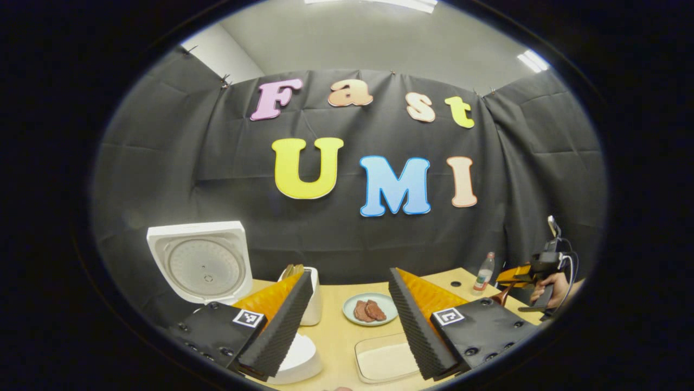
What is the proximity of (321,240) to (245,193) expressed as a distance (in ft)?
1.56

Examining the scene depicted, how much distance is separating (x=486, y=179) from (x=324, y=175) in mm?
907

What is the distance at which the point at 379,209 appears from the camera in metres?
0.81

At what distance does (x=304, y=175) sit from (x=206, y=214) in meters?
0.64

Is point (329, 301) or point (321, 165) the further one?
point (321, 165)

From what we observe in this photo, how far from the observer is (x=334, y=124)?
80.4cm

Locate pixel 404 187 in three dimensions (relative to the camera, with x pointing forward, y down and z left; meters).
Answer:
(0.800, -0.065, -0.275)

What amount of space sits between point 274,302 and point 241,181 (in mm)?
864

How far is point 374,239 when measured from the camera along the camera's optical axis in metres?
0.82

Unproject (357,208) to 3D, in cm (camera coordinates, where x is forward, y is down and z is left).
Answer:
(81.4, 5.3, -4.7)

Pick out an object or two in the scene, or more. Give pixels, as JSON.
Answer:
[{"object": "white chopstick holder", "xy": [312, 301]}, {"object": "white rice cooker", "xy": [295, 360]}]

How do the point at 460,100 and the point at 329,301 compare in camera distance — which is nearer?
the point at 329,301

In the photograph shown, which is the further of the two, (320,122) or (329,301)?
(320,122)

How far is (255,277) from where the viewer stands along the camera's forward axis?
2.549ft

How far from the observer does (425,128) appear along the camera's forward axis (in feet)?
2.59

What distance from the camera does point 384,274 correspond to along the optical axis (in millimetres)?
829

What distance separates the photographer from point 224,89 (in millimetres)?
755

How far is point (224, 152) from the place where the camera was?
76.0 centimetres
